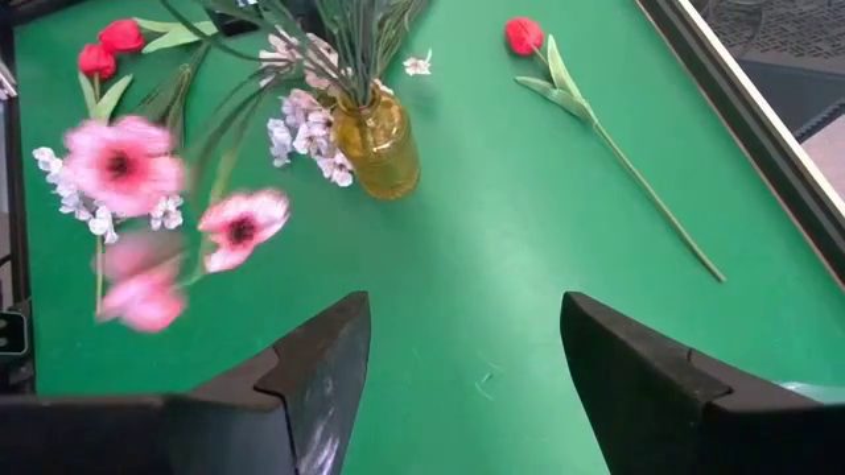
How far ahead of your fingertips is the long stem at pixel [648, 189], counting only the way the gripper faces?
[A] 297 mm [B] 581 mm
A
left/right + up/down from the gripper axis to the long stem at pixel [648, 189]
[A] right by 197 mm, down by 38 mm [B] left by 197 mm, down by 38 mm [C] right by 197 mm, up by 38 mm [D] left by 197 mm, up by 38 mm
A
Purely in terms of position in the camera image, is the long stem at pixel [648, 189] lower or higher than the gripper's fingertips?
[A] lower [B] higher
B
